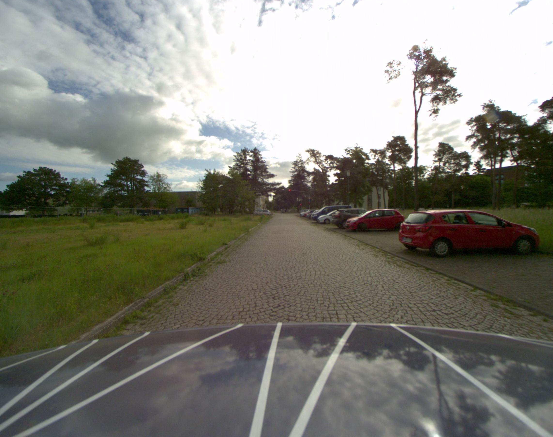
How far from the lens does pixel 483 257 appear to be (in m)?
7.37

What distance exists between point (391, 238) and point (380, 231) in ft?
12.0

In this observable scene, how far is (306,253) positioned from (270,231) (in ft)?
27.8

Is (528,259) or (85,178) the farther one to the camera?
(85,178)

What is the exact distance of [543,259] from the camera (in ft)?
21.9

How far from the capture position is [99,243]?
9594 millimetres

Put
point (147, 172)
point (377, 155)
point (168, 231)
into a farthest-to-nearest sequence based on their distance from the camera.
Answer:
1. point (147, 172)
2. point (377, 155)
3. point (168, 231)

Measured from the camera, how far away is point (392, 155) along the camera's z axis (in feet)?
157

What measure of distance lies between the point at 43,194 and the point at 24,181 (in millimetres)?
5868

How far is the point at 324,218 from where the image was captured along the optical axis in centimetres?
2339

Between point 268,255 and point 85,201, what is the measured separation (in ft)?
287

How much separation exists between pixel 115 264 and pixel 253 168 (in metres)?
68.4

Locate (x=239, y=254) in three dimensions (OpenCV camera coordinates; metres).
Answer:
(-1.39, 1.36, 8.37)

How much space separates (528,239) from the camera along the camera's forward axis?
6615 mm

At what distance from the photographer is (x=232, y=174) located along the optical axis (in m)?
46.8

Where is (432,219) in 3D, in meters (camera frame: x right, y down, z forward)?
(4.96, 0.04, 6.89)

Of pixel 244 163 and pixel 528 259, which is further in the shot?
pixel 244 163

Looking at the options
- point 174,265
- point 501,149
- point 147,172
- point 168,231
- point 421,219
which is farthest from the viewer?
point 147,172

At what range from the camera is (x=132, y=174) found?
2716 inches

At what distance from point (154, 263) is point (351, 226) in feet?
38.6

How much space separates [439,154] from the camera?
227ft

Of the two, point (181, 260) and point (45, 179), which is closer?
point (181, 260)

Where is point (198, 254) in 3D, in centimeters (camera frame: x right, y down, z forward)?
(-261, 120, 754)
